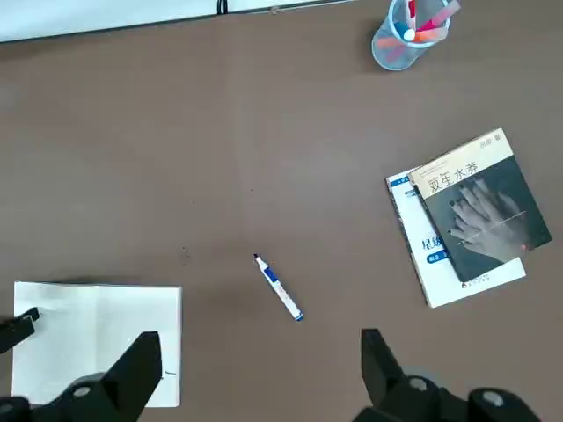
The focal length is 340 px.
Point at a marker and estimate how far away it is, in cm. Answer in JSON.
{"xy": [279, 287], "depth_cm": 58.3}
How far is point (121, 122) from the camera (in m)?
0.587
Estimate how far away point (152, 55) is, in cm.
58.5
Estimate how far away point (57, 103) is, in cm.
58.6
